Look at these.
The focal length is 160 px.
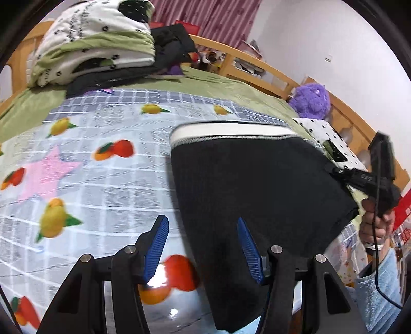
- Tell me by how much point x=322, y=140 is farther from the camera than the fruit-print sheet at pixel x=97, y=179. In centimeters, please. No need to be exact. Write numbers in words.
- Fifty-eight centimetres
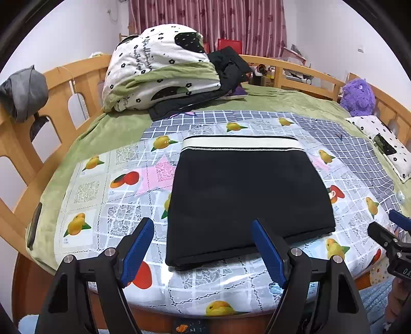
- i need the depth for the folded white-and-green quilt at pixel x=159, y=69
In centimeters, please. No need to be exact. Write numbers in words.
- Fifty-six centimetres
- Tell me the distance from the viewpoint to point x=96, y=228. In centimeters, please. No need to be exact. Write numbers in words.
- Twenty-six centimetres
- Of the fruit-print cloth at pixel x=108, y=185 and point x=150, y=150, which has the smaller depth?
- The fruit-print cloth at pixel x=108, y=185
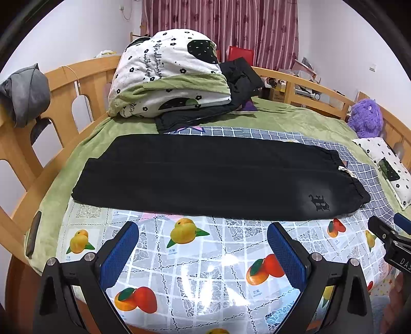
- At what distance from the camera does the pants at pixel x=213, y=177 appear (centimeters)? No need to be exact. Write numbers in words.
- Forty centimetres
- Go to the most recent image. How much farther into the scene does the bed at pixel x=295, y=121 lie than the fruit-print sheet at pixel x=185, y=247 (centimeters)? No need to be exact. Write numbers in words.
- Fifty centimetres
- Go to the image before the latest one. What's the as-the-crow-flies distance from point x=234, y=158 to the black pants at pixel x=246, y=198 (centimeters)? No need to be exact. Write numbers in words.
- Ten centimetres
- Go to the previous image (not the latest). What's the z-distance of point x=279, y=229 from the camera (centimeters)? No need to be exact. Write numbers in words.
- Twenty-two centimetres
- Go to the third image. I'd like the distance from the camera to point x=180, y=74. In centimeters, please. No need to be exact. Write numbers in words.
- Fifty-six centimetres
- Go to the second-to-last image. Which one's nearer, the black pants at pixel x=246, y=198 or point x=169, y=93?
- The black pants at pixel x=246, y=198
